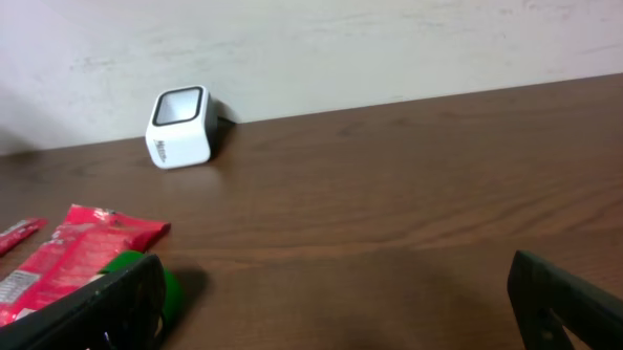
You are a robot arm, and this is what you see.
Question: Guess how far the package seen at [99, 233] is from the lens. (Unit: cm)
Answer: 34.0 cm

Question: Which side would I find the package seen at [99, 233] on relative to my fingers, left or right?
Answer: left

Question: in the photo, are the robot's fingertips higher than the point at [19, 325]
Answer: yes

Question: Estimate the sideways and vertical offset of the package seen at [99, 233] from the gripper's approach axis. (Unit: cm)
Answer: left 23.7 cm / down 13.7 cm

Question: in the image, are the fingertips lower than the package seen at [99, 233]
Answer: yes

